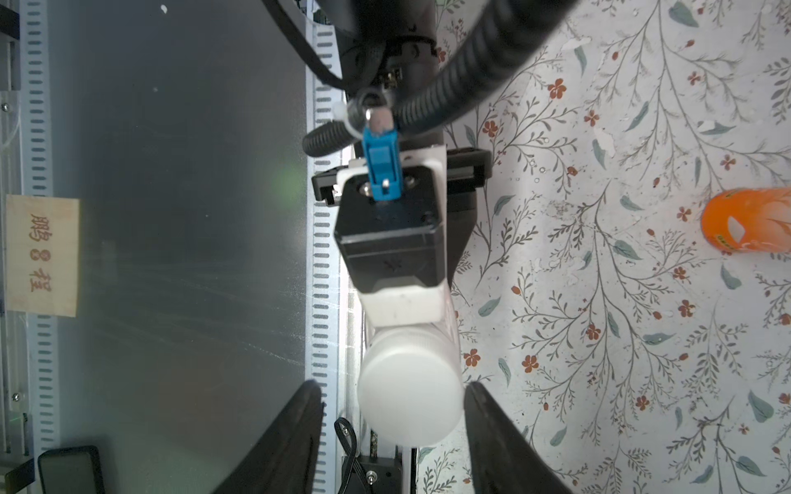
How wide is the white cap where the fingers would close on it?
approximately 3.7 centimeters
